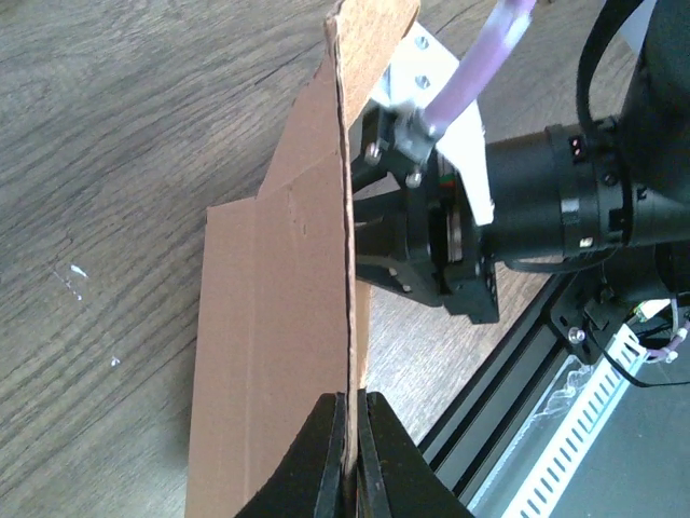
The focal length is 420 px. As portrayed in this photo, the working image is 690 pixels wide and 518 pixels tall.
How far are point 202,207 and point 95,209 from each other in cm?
6.9

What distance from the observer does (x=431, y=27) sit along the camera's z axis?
16.03 inches

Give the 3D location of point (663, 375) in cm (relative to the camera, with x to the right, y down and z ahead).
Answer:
(32.8, 11.7, 43.5)

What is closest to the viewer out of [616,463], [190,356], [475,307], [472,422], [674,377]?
[475,307]

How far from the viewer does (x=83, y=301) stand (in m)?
0.271

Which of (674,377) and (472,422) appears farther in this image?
(674,377)

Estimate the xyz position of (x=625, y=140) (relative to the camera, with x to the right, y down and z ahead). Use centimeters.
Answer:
(9.9, -4.3, 14.9)

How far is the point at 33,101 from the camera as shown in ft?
0.919

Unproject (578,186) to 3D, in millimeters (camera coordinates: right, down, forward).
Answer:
(90, -30, 164)

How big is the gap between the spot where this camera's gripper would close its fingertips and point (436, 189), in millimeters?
111

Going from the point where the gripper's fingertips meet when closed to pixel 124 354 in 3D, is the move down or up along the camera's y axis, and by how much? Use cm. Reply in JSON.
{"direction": "down", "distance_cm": 2.5}

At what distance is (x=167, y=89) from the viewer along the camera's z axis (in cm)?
31.2

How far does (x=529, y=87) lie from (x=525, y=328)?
0.251 m

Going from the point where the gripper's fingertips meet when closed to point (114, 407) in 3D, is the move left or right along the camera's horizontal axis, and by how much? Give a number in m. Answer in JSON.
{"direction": "left", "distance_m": 0.151}

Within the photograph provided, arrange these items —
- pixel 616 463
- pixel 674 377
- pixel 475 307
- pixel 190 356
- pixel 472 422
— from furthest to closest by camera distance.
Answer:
1. pixel 674 377
2. pixel 616 463
3. pixel 472 422
4. pixel 190 356
5. pixel 475 307

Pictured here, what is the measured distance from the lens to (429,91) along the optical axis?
14.2 centimetres

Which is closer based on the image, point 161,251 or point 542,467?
point 161,251

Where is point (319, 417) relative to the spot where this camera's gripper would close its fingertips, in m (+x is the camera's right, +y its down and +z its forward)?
(-0.006, -0.006, -0.017)

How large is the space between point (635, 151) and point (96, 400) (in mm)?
312

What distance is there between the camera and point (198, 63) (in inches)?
12.73

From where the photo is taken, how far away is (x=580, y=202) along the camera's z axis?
165 millimetres

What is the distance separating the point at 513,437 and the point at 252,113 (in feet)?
1.138

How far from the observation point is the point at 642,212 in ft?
0.523

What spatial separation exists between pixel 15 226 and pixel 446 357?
1.066 feet

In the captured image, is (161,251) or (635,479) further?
(635,479)

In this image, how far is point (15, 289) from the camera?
10.23 inches

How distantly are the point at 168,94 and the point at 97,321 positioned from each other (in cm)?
17.0
